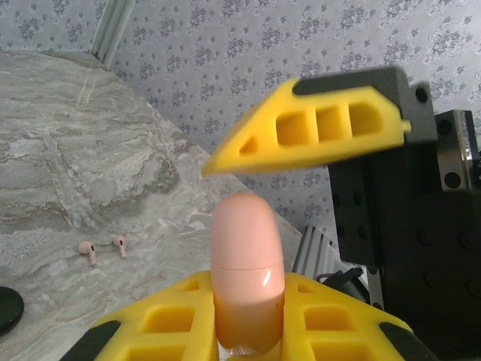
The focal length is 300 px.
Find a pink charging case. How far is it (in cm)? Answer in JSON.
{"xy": [248, 241], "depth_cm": 7.6}
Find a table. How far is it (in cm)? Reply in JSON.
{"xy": [68, 157], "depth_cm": 46.9}
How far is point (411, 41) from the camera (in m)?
0.586
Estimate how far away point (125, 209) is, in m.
0.464
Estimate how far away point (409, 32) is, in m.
0.581
